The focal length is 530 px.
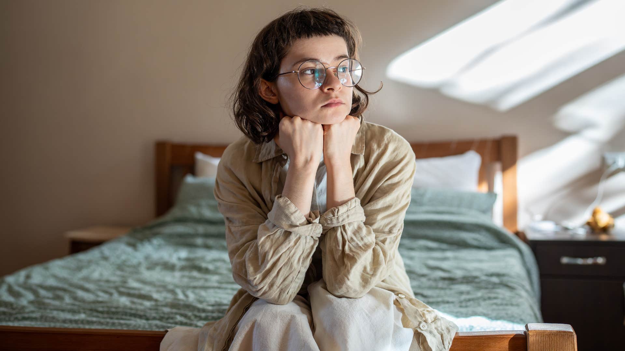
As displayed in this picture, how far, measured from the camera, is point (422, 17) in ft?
9.10

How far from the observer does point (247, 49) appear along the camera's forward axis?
2.95m

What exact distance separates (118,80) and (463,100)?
197cm

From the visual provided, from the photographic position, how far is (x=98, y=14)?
3.13m

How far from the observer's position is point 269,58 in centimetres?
118

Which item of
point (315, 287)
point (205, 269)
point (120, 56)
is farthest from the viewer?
point (120, 56)

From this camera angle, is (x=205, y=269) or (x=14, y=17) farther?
(x=14, y=17)

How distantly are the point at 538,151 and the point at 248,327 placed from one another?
2157 mm

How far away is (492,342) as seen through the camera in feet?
3.45

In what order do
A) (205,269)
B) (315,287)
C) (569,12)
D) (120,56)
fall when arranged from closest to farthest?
(315,287) < (205,269) < (569,12) < (120,56)

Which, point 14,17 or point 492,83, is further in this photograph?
point 14,17

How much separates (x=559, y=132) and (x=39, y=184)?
299 centimetres

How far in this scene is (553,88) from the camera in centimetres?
265

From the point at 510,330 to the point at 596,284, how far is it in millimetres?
1359

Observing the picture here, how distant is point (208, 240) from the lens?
2479mm

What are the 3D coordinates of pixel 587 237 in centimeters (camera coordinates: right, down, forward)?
(120, 27, 233)

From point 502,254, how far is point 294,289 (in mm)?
1325

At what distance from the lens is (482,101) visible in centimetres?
275

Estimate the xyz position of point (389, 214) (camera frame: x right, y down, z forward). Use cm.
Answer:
(17, 9, 116)

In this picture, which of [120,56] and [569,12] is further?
[120,56]

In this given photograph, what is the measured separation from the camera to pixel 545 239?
2.30 m

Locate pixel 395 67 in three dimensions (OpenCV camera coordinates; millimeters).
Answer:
(438, -573, 2834)

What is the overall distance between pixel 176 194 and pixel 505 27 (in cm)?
200
